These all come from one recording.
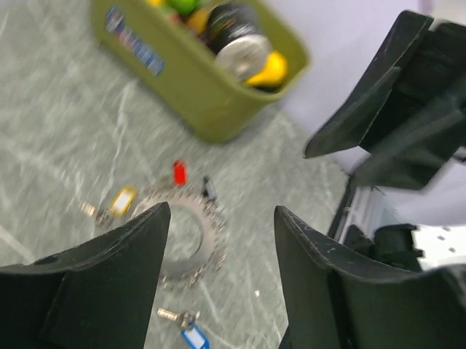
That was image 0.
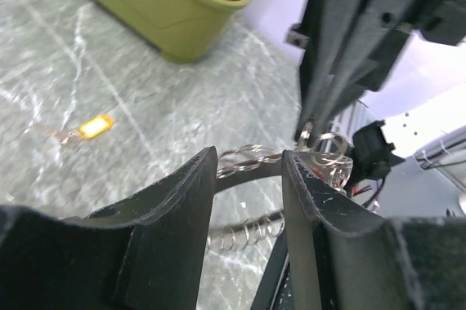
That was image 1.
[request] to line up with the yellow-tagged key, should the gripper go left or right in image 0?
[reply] left
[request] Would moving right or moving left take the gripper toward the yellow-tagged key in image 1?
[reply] left
